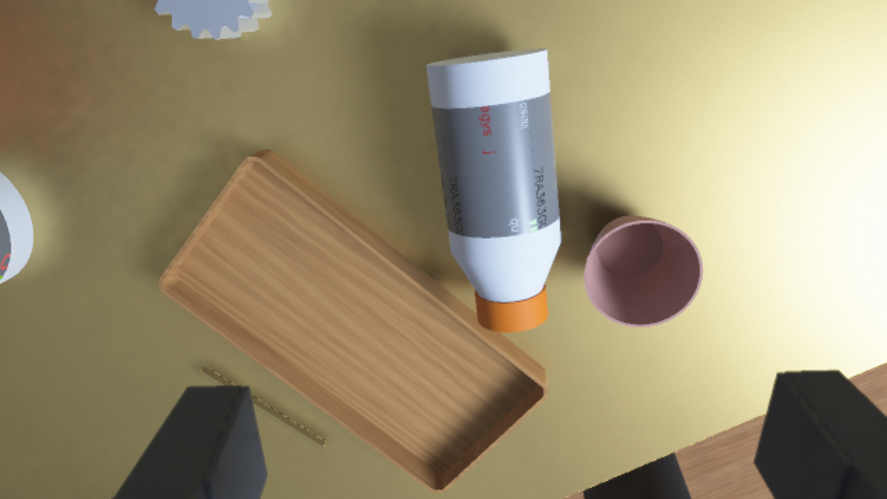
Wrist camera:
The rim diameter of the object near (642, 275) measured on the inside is 0.043 metres.
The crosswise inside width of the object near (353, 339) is 0.079 metres.
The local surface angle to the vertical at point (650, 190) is 90°.
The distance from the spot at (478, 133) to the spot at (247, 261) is 0.136 metres.
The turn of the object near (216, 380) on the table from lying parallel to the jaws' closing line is 36°.
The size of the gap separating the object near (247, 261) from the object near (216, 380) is 0.024 metres.
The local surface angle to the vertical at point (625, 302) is 14°.
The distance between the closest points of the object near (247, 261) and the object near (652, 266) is 0.049 metres.
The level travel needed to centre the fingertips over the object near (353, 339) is 0.101 metres.
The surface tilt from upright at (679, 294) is 12°.
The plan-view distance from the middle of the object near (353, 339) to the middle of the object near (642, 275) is 0.129 metres.
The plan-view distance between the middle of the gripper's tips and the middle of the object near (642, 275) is 0.060 metres.
